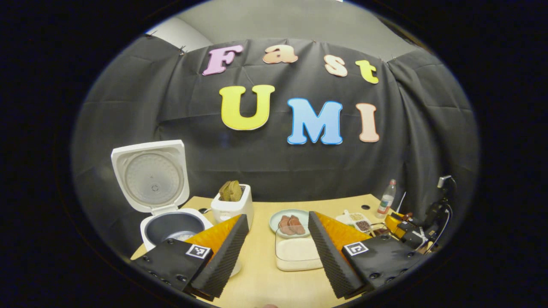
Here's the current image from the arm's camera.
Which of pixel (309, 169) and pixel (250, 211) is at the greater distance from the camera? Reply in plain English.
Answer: Between pixel (309, 169) and pixel (250, 211), the object deeper in the scene is pixel (309, 169).
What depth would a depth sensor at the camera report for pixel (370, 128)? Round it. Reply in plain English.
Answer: The estimated depth of pixel (370, 128) from the camera is 77 cm.
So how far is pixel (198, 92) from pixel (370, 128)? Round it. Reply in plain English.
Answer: Pixel (370, 128) lies at a distance from pixel (198, 92) of about 125 cm.
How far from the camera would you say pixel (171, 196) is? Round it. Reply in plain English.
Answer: The distance from the camera to pixel (171, 196) is 37 cm.
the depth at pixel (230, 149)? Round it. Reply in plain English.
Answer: Pixel (230, 149) is at a depth of 83 cm.
